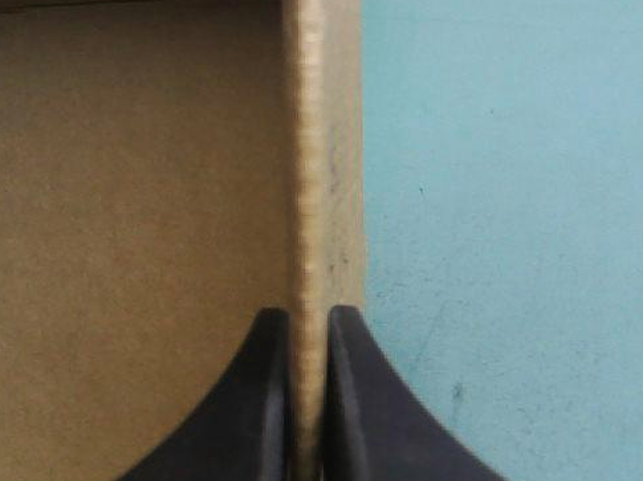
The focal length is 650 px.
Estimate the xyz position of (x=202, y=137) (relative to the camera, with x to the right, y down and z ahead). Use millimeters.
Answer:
(-36, -31, 195)

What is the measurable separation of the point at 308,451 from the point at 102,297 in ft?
0.429

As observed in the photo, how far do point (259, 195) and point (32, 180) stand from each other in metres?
0.074

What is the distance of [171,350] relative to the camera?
21.1 centimetres

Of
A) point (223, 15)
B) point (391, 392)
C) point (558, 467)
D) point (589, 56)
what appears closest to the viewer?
point (391, 392)

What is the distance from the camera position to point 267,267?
0.202 m

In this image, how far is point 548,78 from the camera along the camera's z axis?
511mm

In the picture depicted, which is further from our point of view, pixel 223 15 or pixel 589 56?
pixel 589 56

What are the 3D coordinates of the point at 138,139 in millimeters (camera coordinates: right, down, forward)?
(-56, -31, 198)

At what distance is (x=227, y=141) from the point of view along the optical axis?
0.638 ft

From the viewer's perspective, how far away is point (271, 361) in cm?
9.8

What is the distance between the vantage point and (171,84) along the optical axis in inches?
7.60

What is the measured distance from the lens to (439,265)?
0.471 m

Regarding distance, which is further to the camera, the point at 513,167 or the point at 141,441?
the point at 513,167

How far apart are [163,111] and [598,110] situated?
402mm

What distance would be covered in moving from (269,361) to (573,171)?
0.437 metres

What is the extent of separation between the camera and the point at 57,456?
22.4 cm

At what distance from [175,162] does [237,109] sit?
2.6cm

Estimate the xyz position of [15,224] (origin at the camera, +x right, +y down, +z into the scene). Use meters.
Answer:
(-0.098, -0.005, 0.209)

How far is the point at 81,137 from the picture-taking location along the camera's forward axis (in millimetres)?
200

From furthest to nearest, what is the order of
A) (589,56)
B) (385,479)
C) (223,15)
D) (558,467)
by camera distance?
(589,56), (558,467), (223,15), (385,479)

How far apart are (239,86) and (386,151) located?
0.326 meters

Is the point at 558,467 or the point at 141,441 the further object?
the point at 558,467
